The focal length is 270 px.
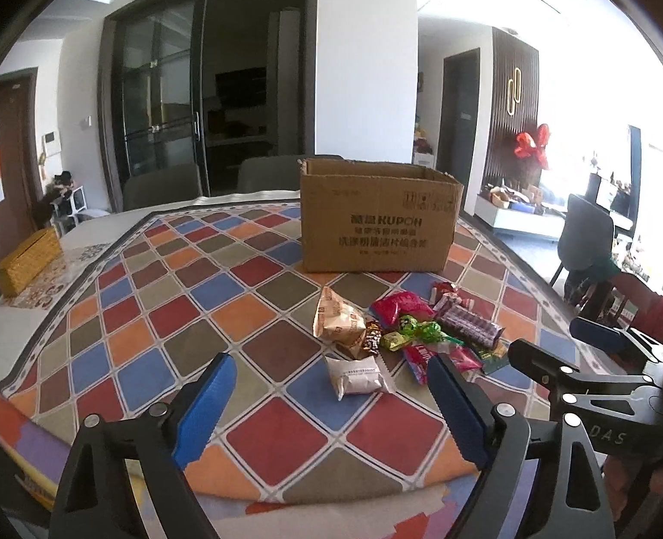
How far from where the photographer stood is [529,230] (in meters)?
2.164

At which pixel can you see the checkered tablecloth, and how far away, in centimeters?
[171, 309], 32.4 centimeters

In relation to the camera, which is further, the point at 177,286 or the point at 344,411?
the point at 177,286

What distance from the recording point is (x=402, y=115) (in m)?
1.353

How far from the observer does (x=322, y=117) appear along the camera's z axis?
52.54 inches

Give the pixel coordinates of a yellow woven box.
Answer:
[28,262]

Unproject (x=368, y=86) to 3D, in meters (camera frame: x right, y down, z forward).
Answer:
(0.211, -1.053, 1.251)

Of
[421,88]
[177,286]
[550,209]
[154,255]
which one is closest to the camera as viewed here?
[177,286]

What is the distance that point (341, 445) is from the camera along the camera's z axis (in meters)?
0.183

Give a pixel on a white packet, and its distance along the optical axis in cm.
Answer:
(355, 374), 21.7 cm

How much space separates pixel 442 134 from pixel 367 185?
3.552 m

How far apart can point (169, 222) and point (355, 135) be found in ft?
3.853

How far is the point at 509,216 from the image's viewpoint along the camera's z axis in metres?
2.062

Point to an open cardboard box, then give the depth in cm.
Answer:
(377, 222), 35.9 cm

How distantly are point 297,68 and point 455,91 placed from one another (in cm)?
257.3

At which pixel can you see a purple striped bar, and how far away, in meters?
(468,325), 0.281 meters

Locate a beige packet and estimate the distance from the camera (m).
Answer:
(336, 320), 0.257 m

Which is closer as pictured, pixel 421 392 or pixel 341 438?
pixel 341 438

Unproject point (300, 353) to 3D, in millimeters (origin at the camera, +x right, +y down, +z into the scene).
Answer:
(-33, 90, 272)

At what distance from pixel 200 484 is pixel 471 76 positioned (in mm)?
3590

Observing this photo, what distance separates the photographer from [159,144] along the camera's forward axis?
140.0 centimetres

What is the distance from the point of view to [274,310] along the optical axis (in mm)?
330

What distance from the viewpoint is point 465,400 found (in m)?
0.074
